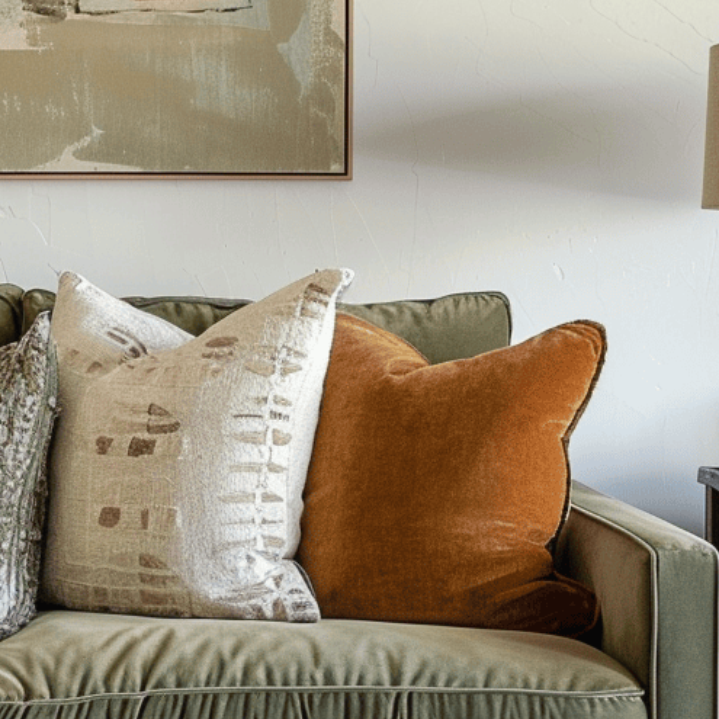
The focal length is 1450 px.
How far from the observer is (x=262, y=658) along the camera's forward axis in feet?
5.69

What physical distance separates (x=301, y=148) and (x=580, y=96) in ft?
1.74

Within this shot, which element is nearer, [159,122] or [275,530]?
[275,530]

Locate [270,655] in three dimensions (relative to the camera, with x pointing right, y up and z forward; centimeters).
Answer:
(-11, -36, 174)

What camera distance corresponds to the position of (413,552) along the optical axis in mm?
1996

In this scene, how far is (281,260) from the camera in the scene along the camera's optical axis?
2745 millimetres

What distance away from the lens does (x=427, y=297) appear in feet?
9.11

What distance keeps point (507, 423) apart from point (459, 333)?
0.42 meters

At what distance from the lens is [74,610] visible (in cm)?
198

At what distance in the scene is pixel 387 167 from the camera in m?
2.77

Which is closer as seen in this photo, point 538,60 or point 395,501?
point 395,501

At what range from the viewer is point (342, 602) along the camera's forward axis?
2033 millimetres

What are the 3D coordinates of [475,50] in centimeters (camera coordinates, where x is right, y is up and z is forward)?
(21, 57, 278)

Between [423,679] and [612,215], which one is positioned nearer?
[423,679]

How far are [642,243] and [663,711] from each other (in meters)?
1.24

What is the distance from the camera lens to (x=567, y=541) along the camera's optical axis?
7.07 feet

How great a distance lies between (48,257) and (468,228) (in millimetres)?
789

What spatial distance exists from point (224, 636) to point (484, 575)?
39 centimetres

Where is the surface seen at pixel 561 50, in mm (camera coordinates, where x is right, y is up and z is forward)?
(370, 572, 2797)

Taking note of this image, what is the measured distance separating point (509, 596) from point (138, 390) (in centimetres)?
58

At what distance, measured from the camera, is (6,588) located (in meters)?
1.87
